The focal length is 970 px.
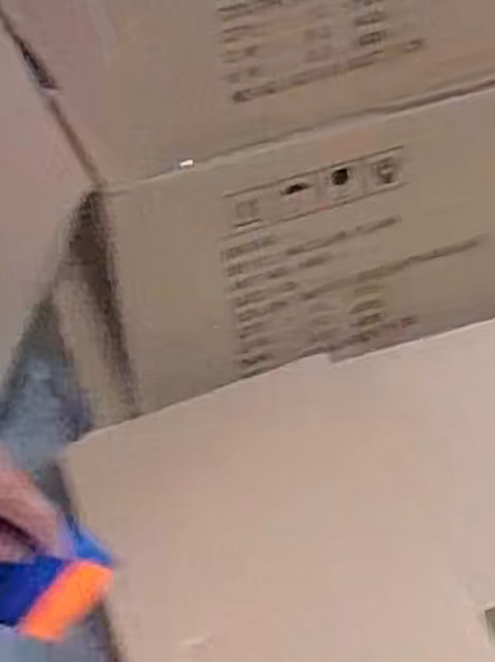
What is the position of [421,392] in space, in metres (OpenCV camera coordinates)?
(0.149, 0.052, 0.831)

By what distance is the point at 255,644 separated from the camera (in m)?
0.764

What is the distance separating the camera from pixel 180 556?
779 millimetres

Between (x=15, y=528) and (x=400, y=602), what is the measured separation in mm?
320

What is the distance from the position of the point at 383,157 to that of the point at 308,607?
0.374 metres

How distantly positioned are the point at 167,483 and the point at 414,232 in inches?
12.58

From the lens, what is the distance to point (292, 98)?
0.779 metres

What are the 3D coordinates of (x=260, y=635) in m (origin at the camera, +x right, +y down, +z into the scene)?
(0.011, 0.224, 0.765)

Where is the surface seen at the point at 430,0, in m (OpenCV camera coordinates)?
(0.155, -0.281, 0.786)

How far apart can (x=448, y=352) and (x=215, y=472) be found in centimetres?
22.9

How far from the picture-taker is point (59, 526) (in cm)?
60.0

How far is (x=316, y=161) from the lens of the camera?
813 millimetres

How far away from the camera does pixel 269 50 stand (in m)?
0.747

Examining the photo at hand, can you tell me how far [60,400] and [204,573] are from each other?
1.908 feet

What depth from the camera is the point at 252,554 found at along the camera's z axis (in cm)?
78.2

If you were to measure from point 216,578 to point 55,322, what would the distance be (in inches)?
20.82

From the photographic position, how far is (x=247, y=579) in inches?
30.54

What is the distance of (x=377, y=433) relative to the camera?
0.812 m

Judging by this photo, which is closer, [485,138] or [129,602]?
[129,602]

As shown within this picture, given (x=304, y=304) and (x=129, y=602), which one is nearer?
(x=129, y=602)

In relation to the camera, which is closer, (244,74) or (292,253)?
(244,74)
